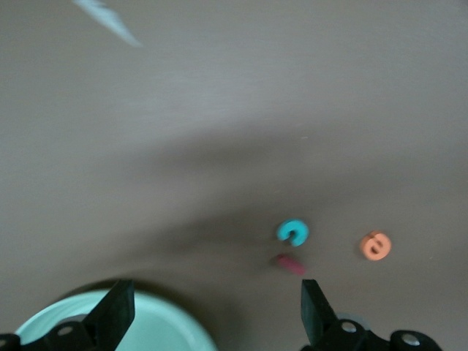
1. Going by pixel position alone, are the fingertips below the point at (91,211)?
yes
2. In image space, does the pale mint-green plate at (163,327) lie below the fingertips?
yes
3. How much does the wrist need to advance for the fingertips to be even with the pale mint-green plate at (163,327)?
9.2 cm
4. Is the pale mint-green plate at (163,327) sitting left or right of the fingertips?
left
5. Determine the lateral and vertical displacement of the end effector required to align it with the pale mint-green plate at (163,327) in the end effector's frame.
left 5.8 cm, then down 8.6 cm
